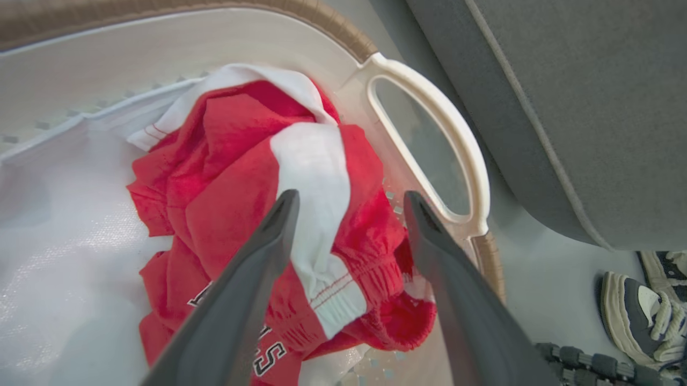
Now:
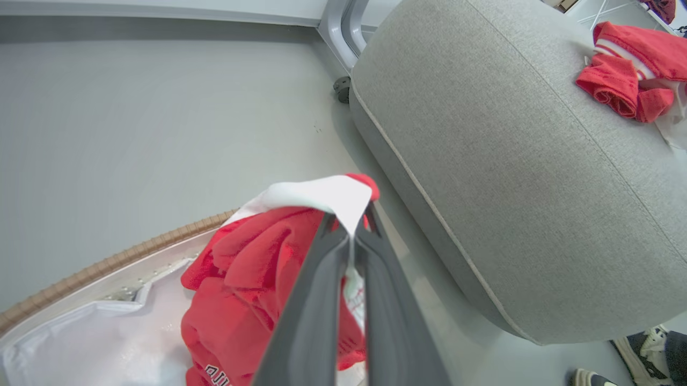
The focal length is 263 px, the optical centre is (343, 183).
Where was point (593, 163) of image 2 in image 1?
out of view
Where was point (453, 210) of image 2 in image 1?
[545, 63]
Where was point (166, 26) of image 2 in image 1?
out of view
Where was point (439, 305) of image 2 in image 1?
hidden
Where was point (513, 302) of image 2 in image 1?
[603, 199]
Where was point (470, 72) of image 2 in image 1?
out of view
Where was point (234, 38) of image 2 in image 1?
out of view
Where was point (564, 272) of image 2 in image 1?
out of view
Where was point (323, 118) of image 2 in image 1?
out of view
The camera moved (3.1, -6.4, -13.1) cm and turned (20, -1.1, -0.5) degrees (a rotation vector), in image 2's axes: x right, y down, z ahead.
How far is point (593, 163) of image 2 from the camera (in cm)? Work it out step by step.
Match in image 1: out of view, so can't triangulate
Depth ≈ 27.6 cm
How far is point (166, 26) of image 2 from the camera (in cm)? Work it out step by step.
Match in image 1: out of view, so can't triangulate
Depth ≈ 49.5 cm
